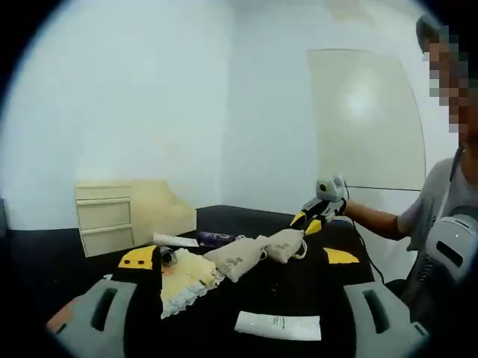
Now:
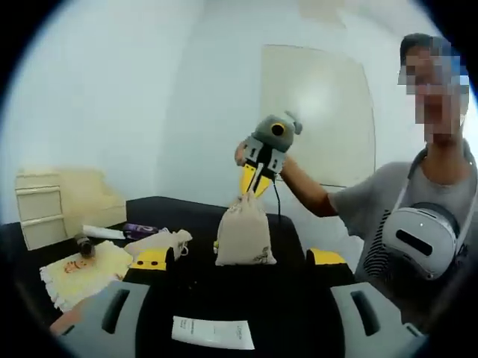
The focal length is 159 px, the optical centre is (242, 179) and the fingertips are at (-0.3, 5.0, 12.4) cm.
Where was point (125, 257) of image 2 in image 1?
[206, 264]
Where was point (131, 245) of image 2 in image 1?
[210, 253]
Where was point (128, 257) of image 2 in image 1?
[210, 264]
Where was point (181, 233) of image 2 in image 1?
[260, 239]
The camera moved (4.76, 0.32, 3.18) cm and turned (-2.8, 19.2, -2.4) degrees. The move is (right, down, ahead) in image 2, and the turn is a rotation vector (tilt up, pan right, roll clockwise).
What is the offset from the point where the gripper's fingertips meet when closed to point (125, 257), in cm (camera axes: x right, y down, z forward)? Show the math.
In image 1: (206, 264)
Lens distortion: too large to triangulate
Depth ≈ 18.1 cm
Right of the camera ≈ -19.1 cm
Down from the camera ≈ 12.8 cm
From the fingertips = (right, down, depth) − fingertips = (-19.1, 12.8, 18.1) − (-0.3, 5.0, 12.4) = (-18.8, 7.8, 5.7) cm
Would the fingertips close on that exact spot? no
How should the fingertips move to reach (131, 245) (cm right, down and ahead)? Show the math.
In image 1: (210, 253)
Lens distortion: too large to triangulate
Depth ≈ 20.6 cm
Right of the camera ≈ -19.2 cm
Down from the camera ≈ 11.6 cm
From the fingertips = (right, down, depth) − fingertips = (-19.2, 11.6, 20.6) − (-0.3, 5.0, 12.4) = (-18.9, 6.6, 8.2) cm
Would the fingertips close on that exact spot? no
